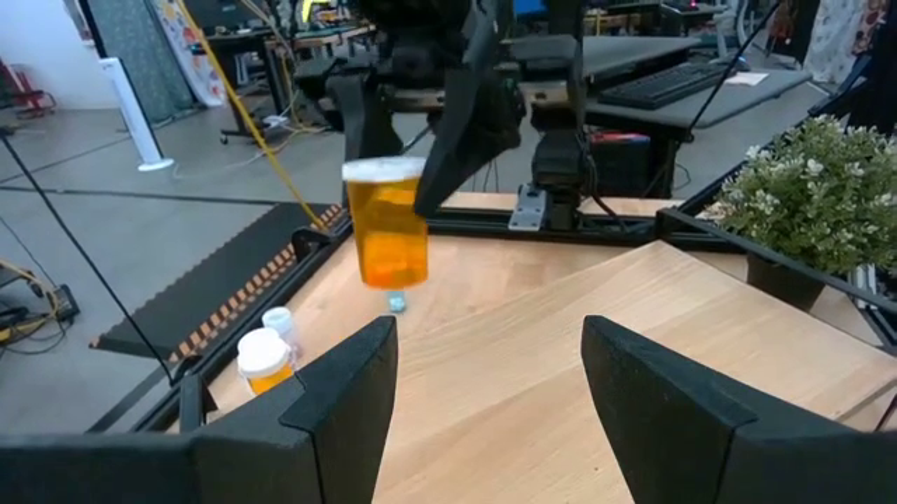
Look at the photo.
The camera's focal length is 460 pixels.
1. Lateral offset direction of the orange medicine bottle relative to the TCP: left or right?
left
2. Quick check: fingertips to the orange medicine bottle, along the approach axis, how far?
5.1 in
